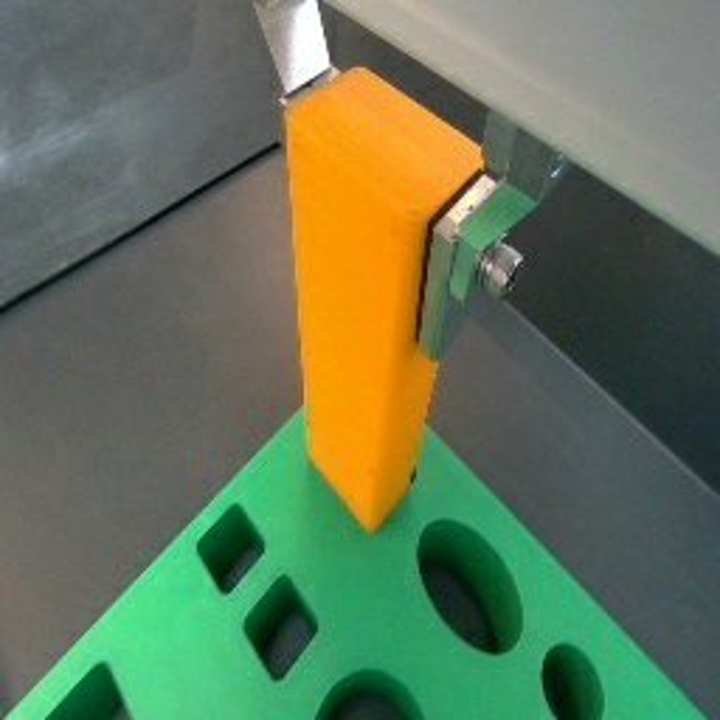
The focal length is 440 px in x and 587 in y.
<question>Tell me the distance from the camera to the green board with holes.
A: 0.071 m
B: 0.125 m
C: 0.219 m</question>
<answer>C</answer>
